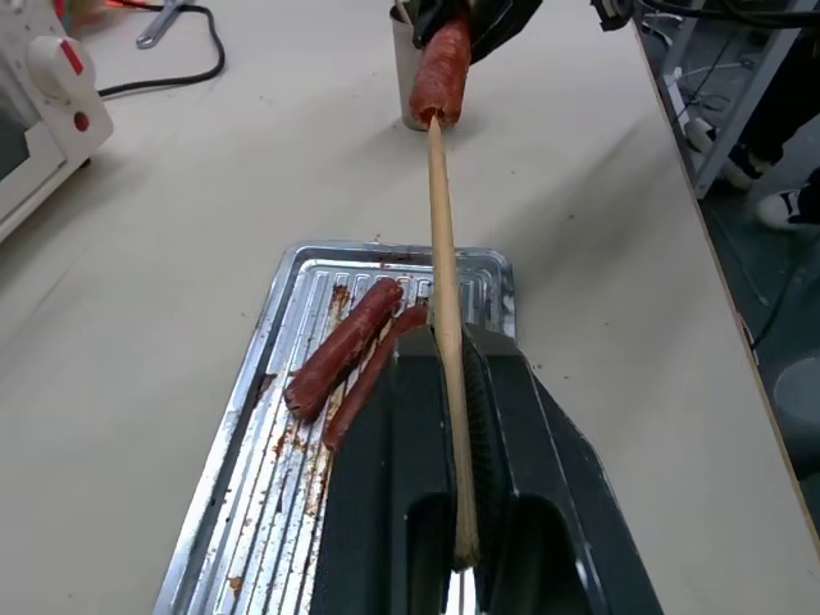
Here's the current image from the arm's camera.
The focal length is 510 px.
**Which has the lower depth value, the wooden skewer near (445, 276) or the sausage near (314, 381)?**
Looking at the wooden skewer near (445, 276) and the sausage near (314, 381), the camera sits closer to the wooden skewer.

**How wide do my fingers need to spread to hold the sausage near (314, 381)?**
Measured across, the sausage near (314, 381) comes to 1.8cm.

